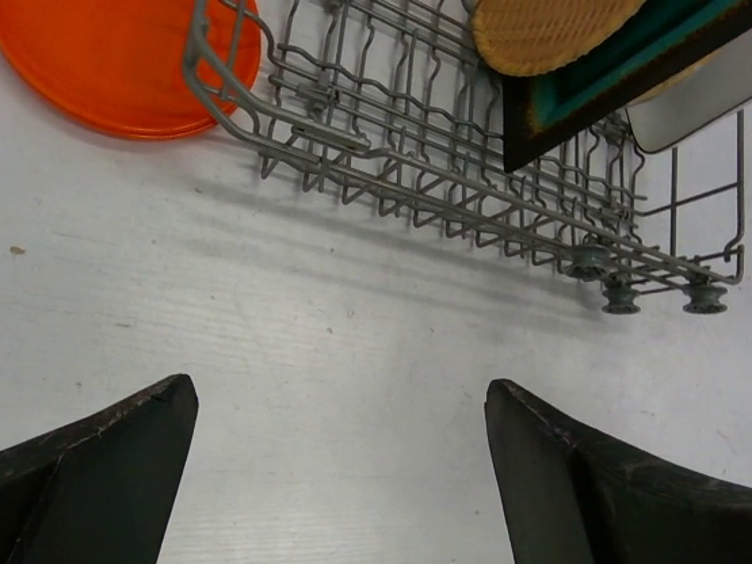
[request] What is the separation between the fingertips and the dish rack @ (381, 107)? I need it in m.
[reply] Close to 0.296 m.
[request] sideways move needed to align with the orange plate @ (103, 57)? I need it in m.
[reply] About 0.144 m left.
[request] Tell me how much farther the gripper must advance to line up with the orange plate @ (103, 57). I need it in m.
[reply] Still 0.234 m.
